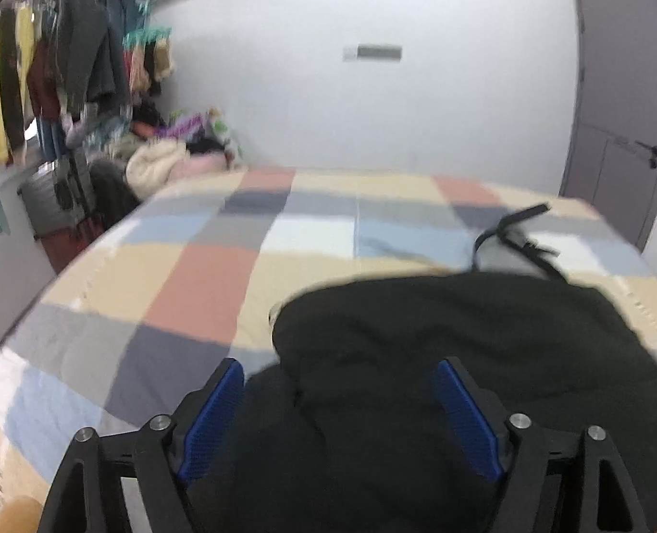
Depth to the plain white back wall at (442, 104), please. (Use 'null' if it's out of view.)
The depth of the plain white back wall at (442, 104) is 58.5in.
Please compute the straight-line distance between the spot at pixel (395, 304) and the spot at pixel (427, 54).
The spot at pixel (395, 304) and the spot at pixel (427, 54) are 68.5in apart.
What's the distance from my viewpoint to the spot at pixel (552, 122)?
The spot at pixel (552, 122) is at a depth of 52.5in.
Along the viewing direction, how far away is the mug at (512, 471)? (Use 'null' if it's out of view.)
null
